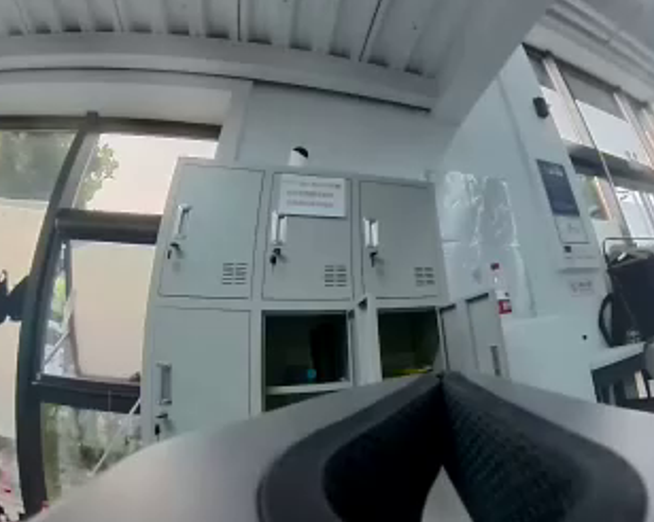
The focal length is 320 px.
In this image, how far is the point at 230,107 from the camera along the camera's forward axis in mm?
1642

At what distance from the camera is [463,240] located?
1.169m

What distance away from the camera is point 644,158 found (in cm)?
274.5

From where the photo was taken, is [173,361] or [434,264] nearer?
[173,361]

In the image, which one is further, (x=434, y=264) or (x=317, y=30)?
(x=317, y=30)

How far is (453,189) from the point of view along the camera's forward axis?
1239 mm

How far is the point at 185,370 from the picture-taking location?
2.863 feet

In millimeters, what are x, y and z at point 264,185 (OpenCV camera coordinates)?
(-208, -239, 1064)

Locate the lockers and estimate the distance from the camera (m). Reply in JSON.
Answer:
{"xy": [304, 325], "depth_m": 1.220}

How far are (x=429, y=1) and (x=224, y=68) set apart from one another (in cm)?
117.6

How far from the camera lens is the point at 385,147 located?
1.718 m

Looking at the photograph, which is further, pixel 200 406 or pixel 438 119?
pixel 438 119

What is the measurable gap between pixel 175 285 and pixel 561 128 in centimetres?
343.8

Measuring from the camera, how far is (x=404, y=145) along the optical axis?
174.4 centimetres

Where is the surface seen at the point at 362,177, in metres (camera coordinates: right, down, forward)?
(0.115, -0.296, 1.117)

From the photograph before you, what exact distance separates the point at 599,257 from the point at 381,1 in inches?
85.21

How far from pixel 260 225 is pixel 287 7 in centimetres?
127.0

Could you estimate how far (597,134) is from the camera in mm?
2672
